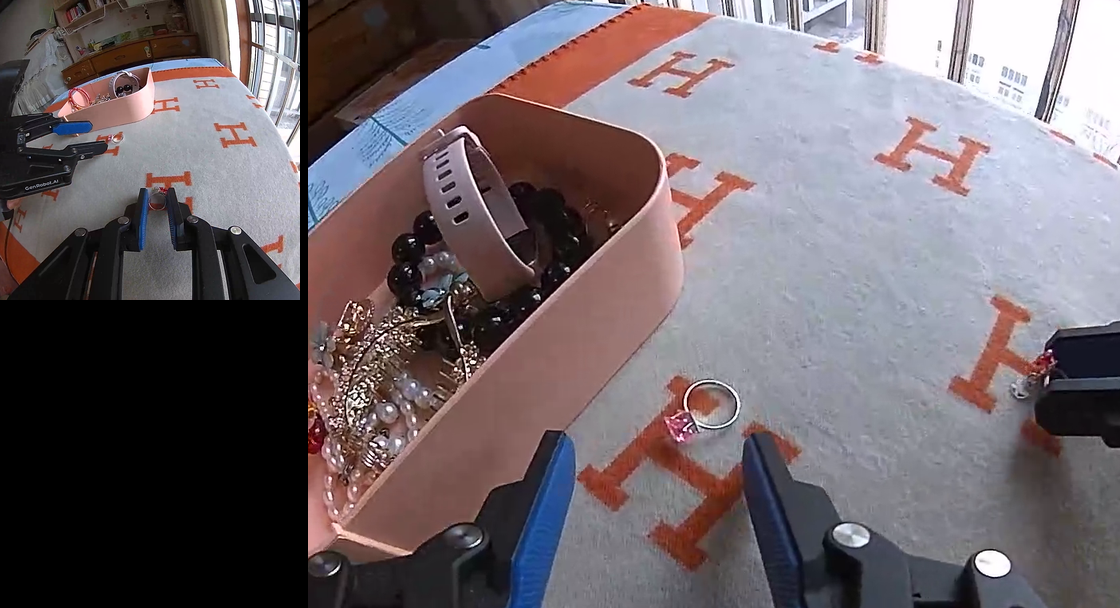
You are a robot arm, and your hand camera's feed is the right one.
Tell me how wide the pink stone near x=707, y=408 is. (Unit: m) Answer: Approx. 0.022 metres.
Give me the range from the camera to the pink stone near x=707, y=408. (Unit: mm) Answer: Approx. 145 millimetres.
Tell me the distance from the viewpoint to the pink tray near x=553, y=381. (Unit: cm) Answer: Approx. 13.1 centimetres.
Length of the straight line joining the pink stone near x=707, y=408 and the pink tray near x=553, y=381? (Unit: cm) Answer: Approx. 4.7 centimetres.
